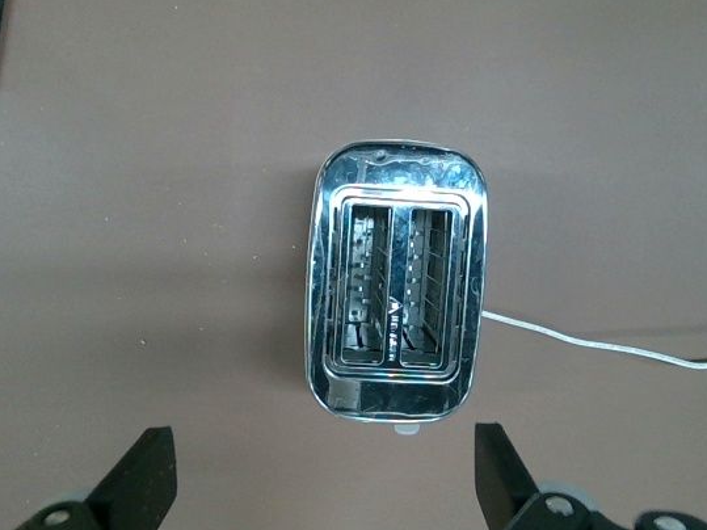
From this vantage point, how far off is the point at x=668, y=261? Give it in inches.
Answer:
roughly 24.7 inches
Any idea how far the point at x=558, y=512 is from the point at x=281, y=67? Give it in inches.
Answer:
roughly 22.8 inches
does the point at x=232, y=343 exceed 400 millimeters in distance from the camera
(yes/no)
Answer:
yes
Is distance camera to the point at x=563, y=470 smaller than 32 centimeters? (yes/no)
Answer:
no
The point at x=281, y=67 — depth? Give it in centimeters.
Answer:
roughly 59.1 centimeters
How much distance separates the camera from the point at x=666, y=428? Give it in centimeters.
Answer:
roughly 64.9 centimeters
